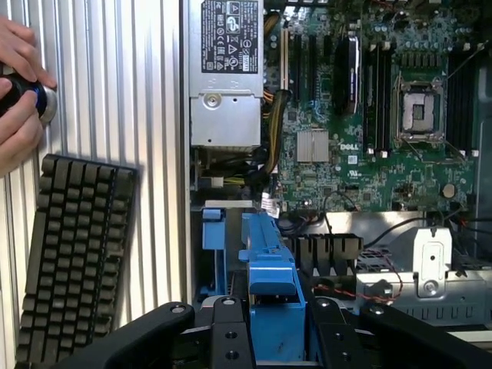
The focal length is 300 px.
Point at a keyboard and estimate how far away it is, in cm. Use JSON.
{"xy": [73, 254], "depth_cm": 41.2}
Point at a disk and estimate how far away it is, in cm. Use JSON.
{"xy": [270, 261], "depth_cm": 13.4}
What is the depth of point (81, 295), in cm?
40.9
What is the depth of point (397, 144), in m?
0.434
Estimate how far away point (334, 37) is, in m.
0.419
